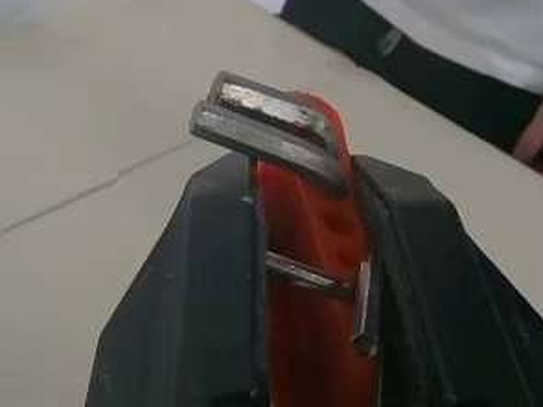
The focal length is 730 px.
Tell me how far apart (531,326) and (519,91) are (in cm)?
81.4

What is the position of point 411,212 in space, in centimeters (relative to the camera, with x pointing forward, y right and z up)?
(7.9, 1.5, -0.1)

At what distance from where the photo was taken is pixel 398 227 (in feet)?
0.251

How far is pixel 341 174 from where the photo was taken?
0.297 feet

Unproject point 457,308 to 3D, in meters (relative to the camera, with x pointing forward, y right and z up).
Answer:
(0.068, 0.017, -0.009)

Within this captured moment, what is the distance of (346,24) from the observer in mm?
866

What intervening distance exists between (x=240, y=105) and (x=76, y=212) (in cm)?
29.0

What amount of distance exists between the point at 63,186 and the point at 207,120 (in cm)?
30.9

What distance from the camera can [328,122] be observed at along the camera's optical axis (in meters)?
0.100

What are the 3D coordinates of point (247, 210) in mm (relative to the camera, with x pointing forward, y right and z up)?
(77, -3, -1)

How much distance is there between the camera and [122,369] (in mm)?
65

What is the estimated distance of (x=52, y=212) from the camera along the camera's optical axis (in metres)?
0.358

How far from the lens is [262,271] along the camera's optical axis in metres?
0.070

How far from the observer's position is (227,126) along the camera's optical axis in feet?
0.287

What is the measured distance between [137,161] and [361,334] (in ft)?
1.209

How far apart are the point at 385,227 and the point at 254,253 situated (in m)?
0.015

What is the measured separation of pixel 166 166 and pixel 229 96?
35.1cm

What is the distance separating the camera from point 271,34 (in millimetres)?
791
